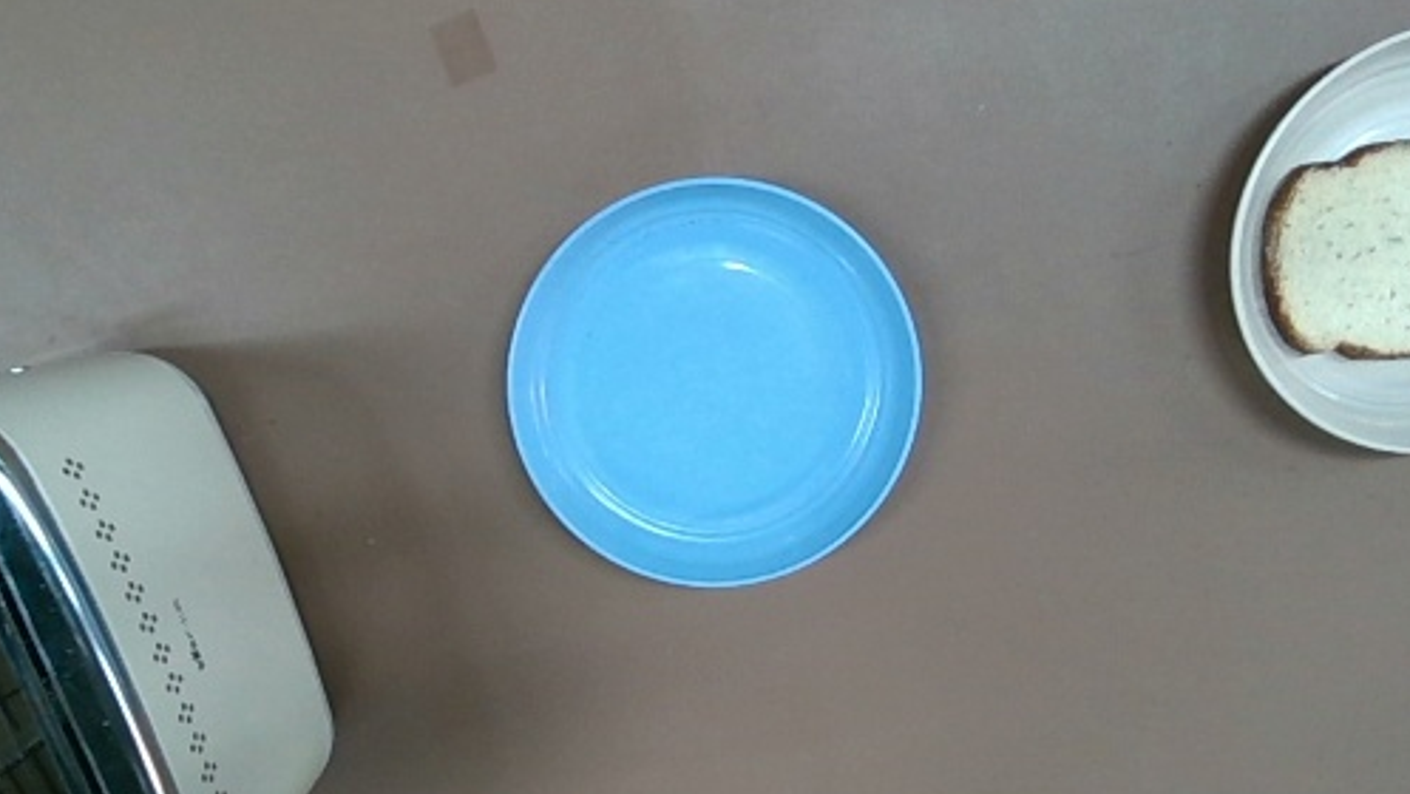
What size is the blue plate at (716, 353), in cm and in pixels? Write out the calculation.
Real span ≈ 19.9 cm
Opposite edges: (509, 382), (920, 382)
Span in the image = 920 - 509 = 411 px
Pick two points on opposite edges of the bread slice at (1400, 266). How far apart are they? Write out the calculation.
Real span ≈ 9.9 cm
Opposite edges: (1400, 143), (1400, 355)
Span in the image = 355 - 143 = 212 px
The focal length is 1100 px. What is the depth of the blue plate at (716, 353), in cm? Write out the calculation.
Distance = focal length · real span / span in the image = 1100 · 19.9 / 411 = 53.3 cm
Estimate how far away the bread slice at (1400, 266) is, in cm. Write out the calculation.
Distance = focal length · real span / span in the image = 1100 · 9.9 / 212 = 51.4 cm
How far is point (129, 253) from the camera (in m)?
0.548
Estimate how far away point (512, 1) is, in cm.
52.0
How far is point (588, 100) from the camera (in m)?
0.528
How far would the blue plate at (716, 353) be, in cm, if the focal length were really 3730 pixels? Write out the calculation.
Distance = focal length · real span / span in the image = 3730 · 19.9 / 411 = 180.6 cm
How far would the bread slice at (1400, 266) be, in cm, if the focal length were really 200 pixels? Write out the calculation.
Distance = focal length · real span / span in the image = 200 · 9.9 / 212 = 9.3 cm
